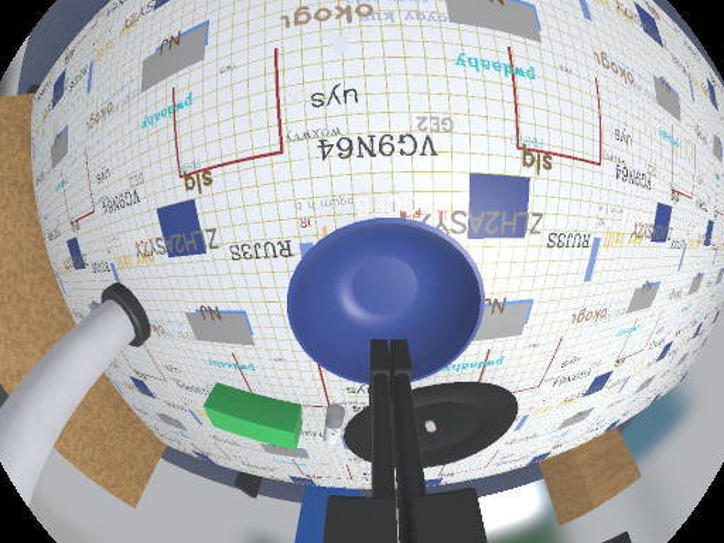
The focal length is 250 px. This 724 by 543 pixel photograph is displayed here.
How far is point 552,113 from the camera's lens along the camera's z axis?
0.430ft

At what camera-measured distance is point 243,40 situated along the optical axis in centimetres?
12.0

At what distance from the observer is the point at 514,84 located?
0.126 m

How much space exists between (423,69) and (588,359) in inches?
15.12

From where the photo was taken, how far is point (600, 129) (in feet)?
0.416

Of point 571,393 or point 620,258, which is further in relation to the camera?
point 571,393

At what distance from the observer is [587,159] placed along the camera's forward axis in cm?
14.1

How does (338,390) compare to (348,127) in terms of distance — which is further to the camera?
(338,390)

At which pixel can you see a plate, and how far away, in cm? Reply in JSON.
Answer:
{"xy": [453, 417], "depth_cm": 26.8}

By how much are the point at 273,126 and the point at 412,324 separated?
0.185 m

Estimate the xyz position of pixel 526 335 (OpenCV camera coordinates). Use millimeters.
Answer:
(168, 65, 216)

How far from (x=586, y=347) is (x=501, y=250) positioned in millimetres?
210

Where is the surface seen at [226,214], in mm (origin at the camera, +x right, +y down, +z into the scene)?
(-107, -46, 179)

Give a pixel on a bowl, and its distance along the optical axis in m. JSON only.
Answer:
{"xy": [385, 296], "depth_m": 0.198}

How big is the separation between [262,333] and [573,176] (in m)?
0.314

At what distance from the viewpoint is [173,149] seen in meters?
0.156

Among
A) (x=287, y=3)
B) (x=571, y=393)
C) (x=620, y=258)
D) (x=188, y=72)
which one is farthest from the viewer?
(x=571, y=393)

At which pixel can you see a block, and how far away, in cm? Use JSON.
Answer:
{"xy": [255, 416], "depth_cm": 24.1}

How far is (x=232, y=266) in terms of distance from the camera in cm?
19.8

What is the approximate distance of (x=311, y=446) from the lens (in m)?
0.320

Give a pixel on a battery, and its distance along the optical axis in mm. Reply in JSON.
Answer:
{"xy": [334, 423], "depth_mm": 252}
